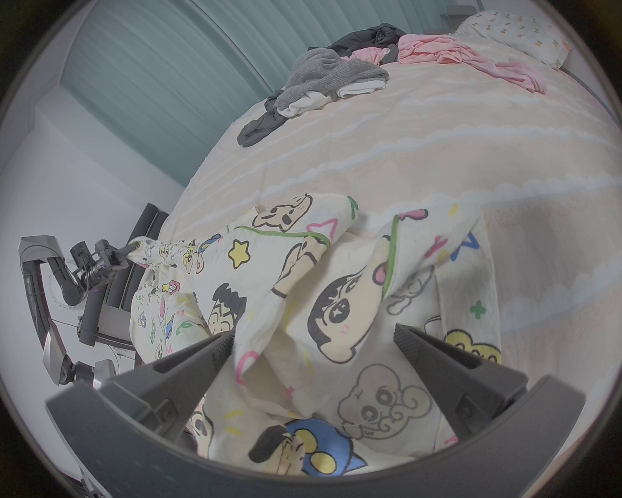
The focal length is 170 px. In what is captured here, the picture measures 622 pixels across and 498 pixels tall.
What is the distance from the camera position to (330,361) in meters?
0.06

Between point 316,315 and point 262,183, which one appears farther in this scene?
point 262,183

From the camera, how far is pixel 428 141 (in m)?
0.12

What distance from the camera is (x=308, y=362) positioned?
6.7 centimetres

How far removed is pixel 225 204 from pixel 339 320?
0.908ft

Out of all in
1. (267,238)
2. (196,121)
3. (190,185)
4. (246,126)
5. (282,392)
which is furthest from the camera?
(196,121)

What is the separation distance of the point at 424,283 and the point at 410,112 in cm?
19.3

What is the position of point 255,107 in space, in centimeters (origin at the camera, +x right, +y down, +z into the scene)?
(-33.4, -86.2, 80.1)

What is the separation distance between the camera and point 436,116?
0.12m

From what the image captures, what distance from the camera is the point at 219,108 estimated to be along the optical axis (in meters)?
1.11

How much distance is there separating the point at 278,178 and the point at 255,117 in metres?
0.59

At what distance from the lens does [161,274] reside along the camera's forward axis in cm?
24.1

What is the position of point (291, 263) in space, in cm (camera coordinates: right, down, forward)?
(-1.0, 0.7, 9.0)

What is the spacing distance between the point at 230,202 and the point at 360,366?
0.28 m

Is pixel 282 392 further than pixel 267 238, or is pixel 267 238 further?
pixel 267 238

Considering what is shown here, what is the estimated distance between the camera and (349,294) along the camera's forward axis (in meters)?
0.06

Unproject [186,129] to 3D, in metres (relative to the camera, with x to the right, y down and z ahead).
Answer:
(-1.261, -1.219, 1.220)

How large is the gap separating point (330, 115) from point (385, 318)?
29.4 cm

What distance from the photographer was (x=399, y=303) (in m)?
0.08

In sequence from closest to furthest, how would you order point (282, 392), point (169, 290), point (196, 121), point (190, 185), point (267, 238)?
point (282, 392), point (267, 238), point (169, 290), point (190, 185), point (196, 121)

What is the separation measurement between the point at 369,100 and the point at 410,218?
0.26m

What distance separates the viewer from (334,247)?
9.0 cm

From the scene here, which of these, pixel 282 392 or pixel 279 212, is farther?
pixel 279 212
